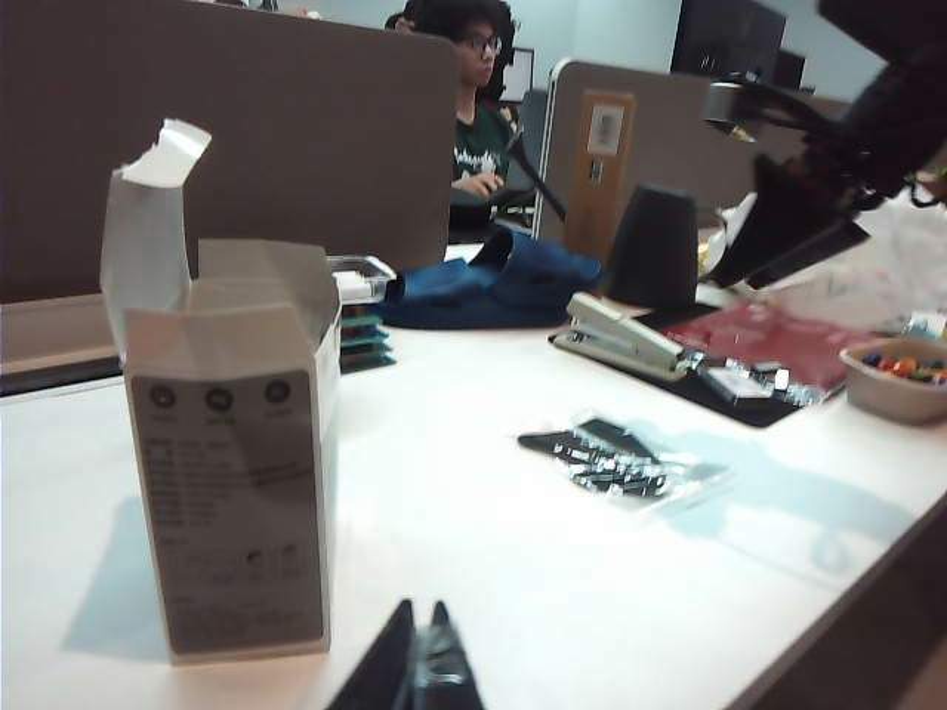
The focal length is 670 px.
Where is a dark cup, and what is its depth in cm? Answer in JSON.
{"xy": [653, 262], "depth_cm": 100.4}
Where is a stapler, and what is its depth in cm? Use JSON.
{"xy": [607, 336], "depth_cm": 78.6}
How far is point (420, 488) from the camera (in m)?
0.505
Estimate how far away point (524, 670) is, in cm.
35.4
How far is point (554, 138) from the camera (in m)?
1.073
